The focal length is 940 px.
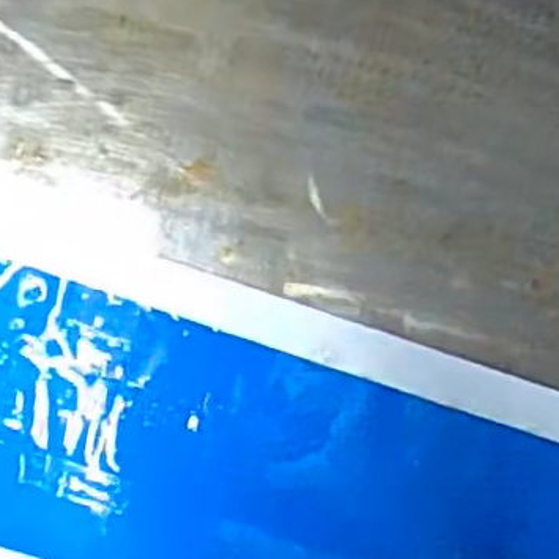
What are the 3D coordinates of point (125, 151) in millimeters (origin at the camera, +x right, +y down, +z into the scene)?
(-85, -70, 520)

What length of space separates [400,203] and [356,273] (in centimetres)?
4.7

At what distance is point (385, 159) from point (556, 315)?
0.132 meters

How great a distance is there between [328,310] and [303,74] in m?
0.133

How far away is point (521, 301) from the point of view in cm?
54.1

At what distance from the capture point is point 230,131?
52.3 centimetres

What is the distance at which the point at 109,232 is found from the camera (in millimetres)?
517

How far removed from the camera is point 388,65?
0.538 metres

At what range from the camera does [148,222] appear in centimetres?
52.1

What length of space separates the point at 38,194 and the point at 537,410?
31.1 cm

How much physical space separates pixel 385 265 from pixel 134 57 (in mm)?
181

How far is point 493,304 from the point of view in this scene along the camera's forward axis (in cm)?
53.9

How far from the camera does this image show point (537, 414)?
554 mm

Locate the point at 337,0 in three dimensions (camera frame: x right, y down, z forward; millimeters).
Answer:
(32, -156, 529)

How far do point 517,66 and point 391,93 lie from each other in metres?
0.075

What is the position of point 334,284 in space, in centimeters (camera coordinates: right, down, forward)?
(3.1, 0.3, 53.2)

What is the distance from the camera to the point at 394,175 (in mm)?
539

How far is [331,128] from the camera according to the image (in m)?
0.533
